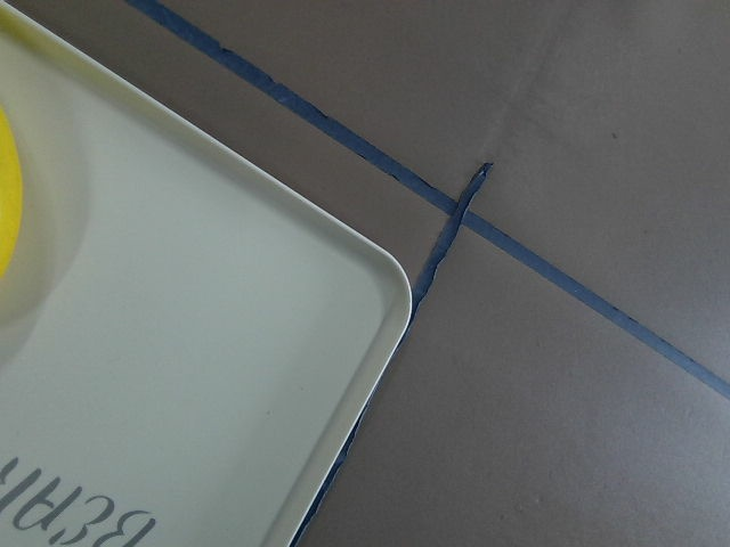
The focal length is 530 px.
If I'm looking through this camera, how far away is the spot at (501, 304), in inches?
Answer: 13.4 inches or so.
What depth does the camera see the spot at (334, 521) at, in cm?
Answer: Around 30.4 centimeters.
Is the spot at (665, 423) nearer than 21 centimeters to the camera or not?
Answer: no
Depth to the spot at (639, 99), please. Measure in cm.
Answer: Roughly 37.8 centimeters.
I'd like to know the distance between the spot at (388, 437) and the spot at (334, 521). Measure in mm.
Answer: The distance is about 56 millimeters.
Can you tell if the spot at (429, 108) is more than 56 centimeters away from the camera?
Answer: no
